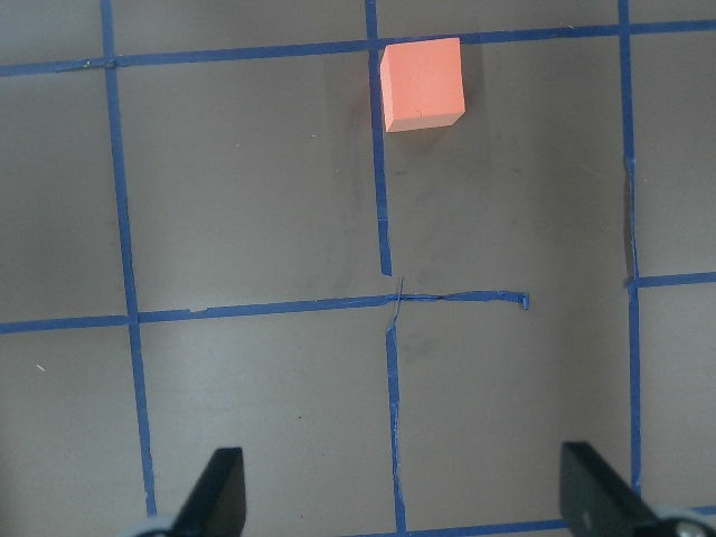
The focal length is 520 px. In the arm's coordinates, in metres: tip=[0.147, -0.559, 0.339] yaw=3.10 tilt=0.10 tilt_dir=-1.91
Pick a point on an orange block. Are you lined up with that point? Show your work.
Orange block: pixel (422, 85)
Spot straight below the gripper: (366, 326)
Offset right in the picture ≈ 0.048 m
Offset up in the picture ≈ 0.206 m
Picture right, in the arm's axes = (cos(yaw), sin(yaw)) = (cos(3.10), sin(3.10)) = (-0.999, 0.042)
Picture up, in the arm's axes = (-sin(yaw), cos(yaw)) = (-0.042, -0.999)
Move = offset right × picture right + offset up × picture up = 0.048 × (-0.999, 0.042) + 0.206 × (-0.042, -0.999) = (-0.057, -0.204) m
Goal = tip + move = (0.147, -0.559) + (-0.057, -0.204) = (0.090, -0.763) m
Length of the move = √((-0.057)² + (-0.204)²) = 0.212 m
Lined up (within 0.02 m)? 0.212 ≥ 0.02, so no
